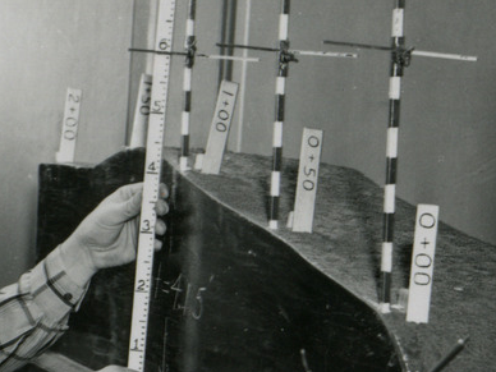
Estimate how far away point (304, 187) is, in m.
1.481
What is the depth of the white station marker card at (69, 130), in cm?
155.3
